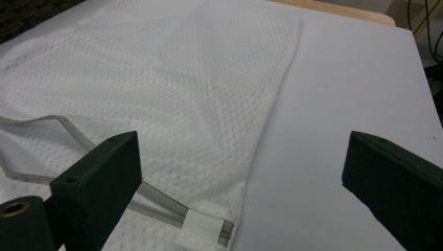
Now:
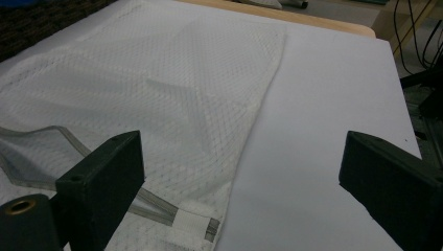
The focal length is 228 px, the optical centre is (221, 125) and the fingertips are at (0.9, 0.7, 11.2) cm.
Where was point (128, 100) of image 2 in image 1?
[133, 89]
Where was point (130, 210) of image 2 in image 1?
[136, 209]
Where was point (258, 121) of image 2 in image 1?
[274, 114]
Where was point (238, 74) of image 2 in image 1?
[251, 63]
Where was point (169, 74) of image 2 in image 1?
[177, 62]
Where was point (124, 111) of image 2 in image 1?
[129, 100]
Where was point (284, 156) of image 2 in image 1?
[302, 153]
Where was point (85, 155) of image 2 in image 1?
[86, 148]
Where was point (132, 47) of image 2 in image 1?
[137, 32]
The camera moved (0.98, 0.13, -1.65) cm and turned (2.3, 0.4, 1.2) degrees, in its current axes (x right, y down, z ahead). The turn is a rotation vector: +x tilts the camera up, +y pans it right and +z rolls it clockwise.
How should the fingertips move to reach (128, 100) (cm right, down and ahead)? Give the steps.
Same point in image 1: (133, 89)
Lens distortion: small
Corrected for the turn = (133, 89) rotated by (-2.3, -0.4, -1.2) degrees = (131, 100)
Parallax in x = 131 - 128 = 3 px, too small to triangulate
Depth by eye ≈ 24.0 cm
Right of the camera = (x - centre x) · depth / focal length = (128 - 221) · 24.0 / 228 = -9.8 cm
Down from the camera = (y - centre y) · depth / focal length = (100 - 125) · 24.0 / 228 = -2.6 cm
Offset = (right, down, depth) - fingertips = (-9.8, -2.6, 24.0) - (0.9, 0.7, 11.2) = (-10.7, -3.3, 12.8) cm
Between the fingers? no
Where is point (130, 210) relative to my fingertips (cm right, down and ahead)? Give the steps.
Same point in image 1: (136, 209)
Lens distortion: small
Corrected for the turn = (136, 209) rotated by (-2.3, -0.4, -1.2) degrees = (135, 222)
Parallax in y = 222 - 210 = 12 px
Pixels from centre = 222 - 125 = 97 px
Depth = (focal length · move down - pixels from centre · move ahead) / parallax = (228 · 0.13 - 97 · (-1.65)) / 12 = (29.64 - (-160.05)) / 12 = 189.69 / 12 = 15.8 cm
Right of the camera = (x - centre x) · depth / focal length = (130 - 221) · 15.8 / 228 = -6.3 cm
Down from the camera = (y - centre y) · depth / focal length = (210 - 125) · 15.8 / 228 = 5.9 cm
Offset = (right, down, depth) - fingertips = (-6.3, 5.9, 15.8) - (0.9, 0.7, 11.2) = (-7.2, 5.2, 4.6) cm
Between the fingers? no
